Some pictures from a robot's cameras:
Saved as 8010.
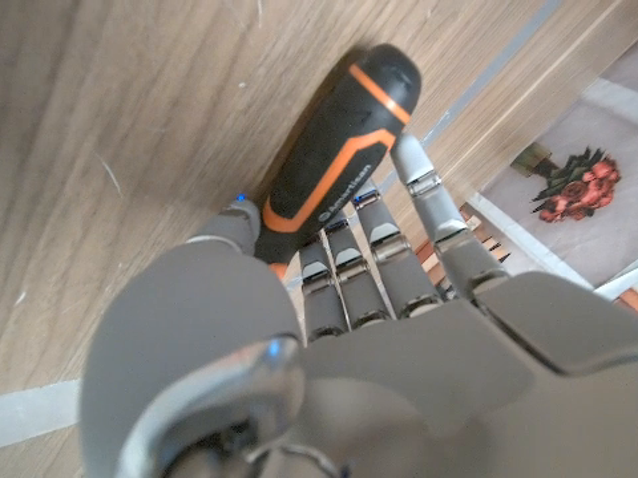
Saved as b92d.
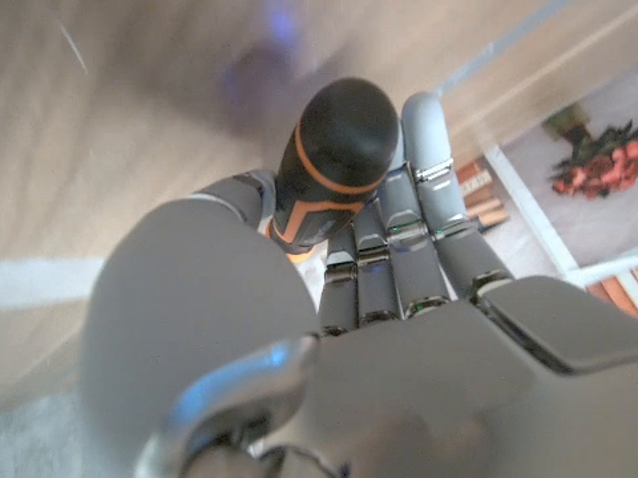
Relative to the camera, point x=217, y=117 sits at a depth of five inches.
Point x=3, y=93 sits three inches from the camera.
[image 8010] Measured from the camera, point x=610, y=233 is fourteen inches away.
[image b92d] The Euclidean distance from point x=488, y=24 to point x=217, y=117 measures six inches.
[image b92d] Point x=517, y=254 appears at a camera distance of sixteen inches.
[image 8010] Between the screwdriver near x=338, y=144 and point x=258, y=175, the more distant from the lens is point x=258, y=175.
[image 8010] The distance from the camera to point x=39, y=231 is four inches.
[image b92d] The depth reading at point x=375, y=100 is four inches.
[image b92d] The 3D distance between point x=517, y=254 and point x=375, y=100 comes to sixteen inches.
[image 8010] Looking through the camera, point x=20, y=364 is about six inches away.
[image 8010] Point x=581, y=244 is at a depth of fifteen inches.
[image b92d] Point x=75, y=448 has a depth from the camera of twenty-seven inches.
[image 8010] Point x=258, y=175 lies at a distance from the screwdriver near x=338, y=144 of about two inches.
